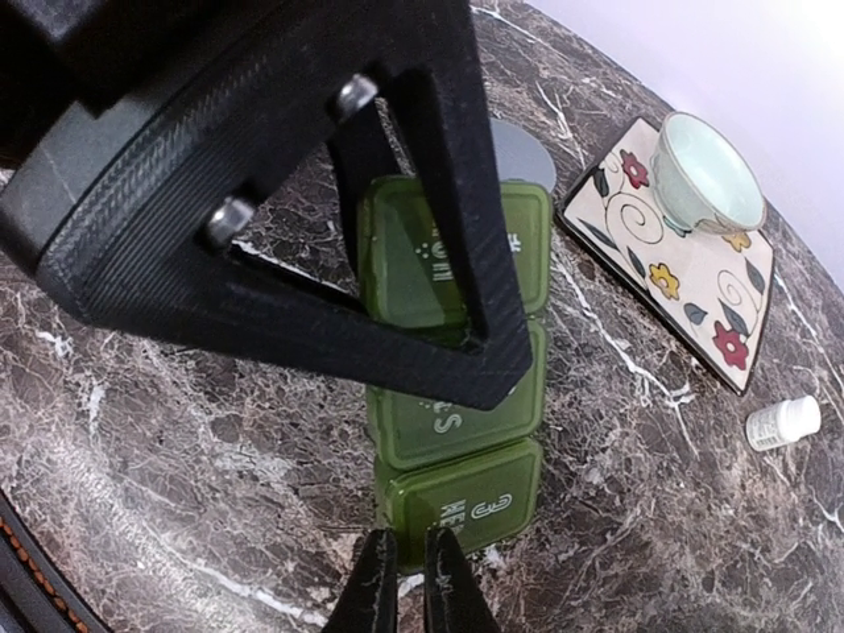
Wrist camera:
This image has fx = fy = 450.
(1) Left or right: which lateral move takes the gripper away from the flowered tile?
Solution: Left.
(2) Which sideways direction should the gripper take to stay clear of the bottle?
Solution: Left.
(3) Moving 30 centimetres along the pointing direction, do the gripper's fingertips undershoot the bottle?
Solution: No.
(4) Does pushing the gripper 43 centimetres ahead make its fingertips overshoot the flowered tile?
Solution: Yes.
